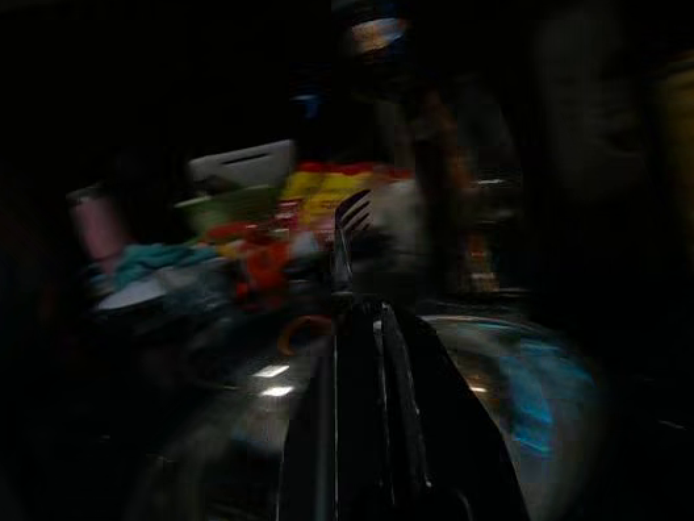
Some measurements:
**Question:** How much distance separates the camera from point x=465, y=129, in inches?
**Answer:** 12.1 in.

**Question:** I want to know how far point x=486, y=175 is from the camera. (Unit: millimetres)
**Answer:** 316 mm.

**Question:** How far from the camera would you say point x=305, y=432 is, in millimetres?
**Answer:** 77 mm.

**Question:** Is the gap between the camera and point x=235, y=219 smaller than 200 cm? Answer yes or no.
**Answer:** Yes.

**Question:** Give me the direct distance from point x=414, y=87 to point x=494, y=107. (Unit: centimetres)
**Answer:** 4.6 cm.

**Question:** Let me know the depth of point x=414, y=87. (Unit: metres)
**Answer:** 0.299 m.

